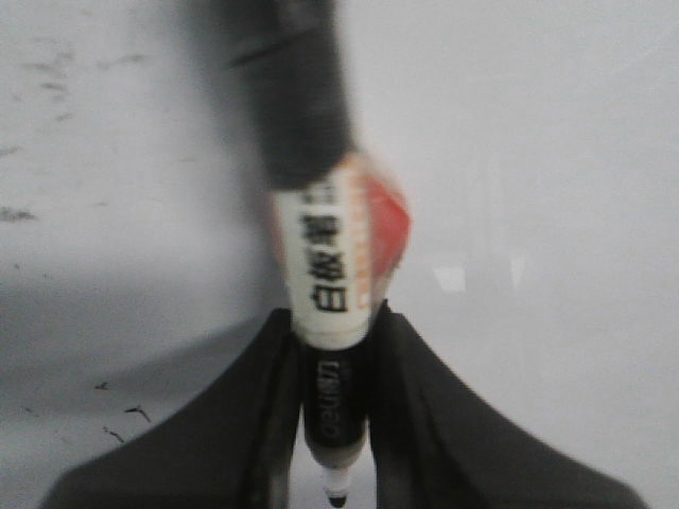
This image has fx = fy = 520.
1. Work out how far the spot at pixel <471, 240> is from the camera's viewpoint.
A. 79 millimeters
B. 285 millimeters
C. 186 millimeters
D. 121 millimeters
D
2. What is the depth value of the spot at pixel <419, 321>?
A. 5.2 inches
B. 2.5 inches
A
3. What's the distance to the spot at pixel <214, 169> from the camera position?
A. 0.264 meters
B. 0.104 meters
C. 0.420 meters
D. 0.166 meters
B
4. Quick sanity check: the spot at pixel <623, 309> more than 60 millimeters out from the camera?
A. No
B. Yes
B
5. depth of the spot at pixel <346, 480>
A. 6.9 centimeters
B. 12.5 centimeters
B
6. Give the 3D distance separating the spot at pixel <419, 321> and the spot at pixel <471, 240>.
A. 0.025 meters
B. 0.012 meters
A
